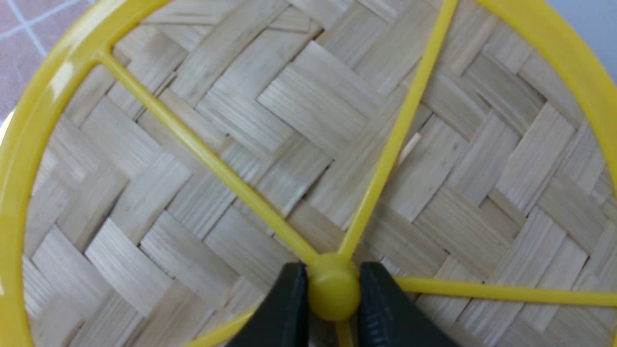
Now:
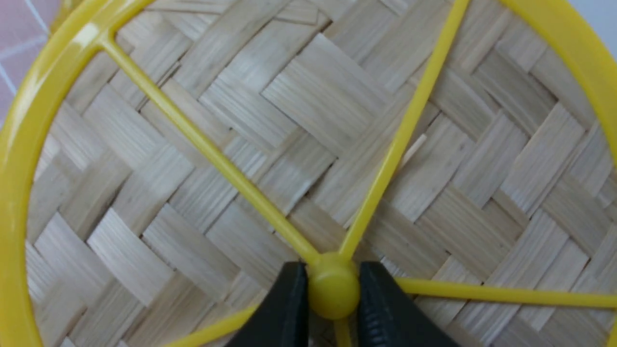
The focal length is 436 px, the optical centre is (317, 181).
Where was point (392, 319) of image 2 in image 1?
on the gripper
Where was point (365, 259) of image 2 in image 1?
moved
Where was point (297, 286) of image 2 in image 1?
on the gripper
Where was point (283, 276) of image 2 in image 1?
on the gripper
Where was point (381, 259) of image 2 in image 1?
moved
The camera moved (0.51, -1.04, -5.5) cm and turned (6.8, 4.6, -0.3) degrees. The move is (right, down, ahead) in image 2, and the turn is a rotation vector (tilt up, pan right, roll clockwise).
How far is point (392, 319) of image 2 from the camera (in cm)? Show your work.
Same point in image 1: it moves with the camera, so can't triangulate
Depth ≈ 8.5 cm
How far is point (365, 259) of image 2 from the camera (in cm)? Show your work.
Same point in image 1: it moved, so can't triangulate
Depth ≈ 12.5 cm
